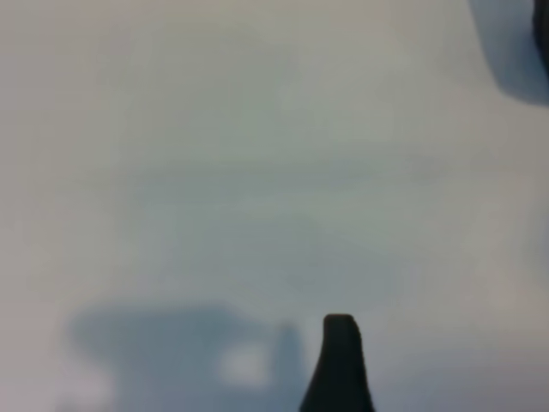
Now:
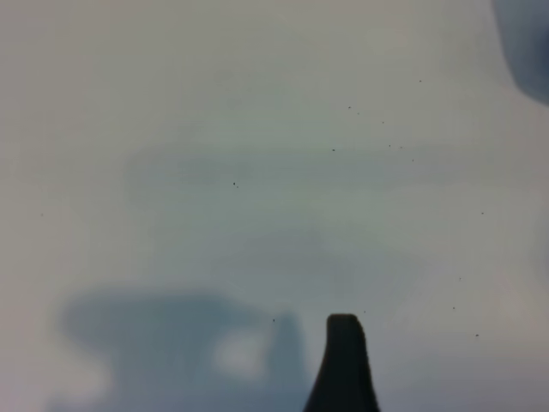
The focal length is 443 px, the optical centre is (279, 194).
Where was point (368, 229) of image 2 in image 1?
[359, 235]
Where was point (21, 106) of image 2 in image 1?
[23, 138]
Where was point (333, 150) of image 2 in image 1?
[322, 161]
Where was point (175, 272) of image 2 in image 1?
[177, 287]
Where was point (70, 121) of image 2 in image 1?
[70, 149]
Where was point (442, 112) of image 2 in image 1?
[424, 118]
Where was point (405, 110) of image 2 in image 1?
[389, 118]
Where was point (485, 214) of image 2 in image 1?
[471, 213]
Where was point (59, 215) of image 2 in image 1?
[64, 240]
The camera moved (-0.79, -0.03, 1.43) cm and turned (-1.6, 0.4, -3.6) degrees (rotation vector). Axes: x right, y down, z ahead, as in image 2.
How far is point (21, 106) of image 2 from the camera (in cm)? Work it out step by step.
Match in image 1: (23, 138)
Lens distortion: small
With the camera's turn undone = (23, 138) rotated by (1.6, -0.4, 3.6) degrees = (22, 109)
Shift in y = 109 - 106 = 3 px, too small to triangulate
Depth ≈ 35.1 cm
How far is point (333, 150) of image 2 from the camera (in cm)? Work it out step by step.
Match in image 1: (322, 161)
Lens distortion: small
With the camera's turn undone = (322, 161) rotated by (1.6, -0.4, 3.6) degrees = (321, 151)
Shift in x = 321 - 333 = -12 px
Pixels from centre = 321 - 279 = 42 px
Depth = (focal length * move right - pixels from centre * move ahead) / shift = (443 * (-0.79) - 42 * 1.43) / (-12) = (-349.97 - 60.06) / (-12) = -410.03 / (-12) = 34.2 cm
